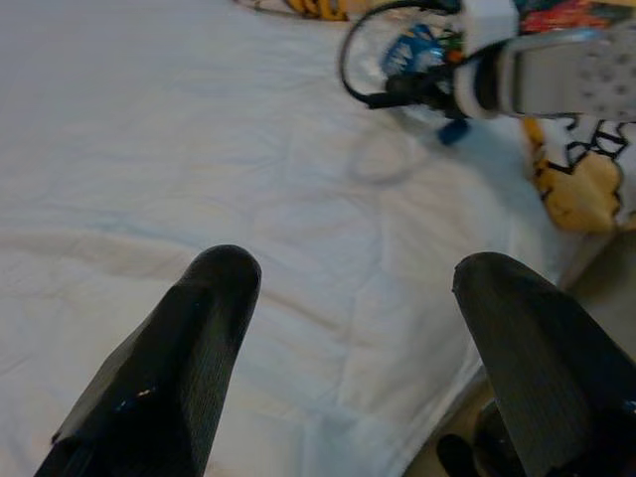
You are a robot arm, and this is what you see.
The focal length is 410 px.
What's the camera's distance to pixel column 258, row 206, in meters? 0.381 m
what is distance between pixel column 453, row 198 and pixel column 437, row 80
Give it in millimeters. 108 mm
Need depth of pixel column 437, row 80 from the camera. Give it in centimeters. 36.7 cm
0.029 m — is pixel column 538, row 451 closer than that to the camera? no
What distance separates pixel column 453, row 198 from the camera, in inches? 15.2 in
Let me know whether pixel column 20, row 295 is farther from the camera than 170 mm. yes
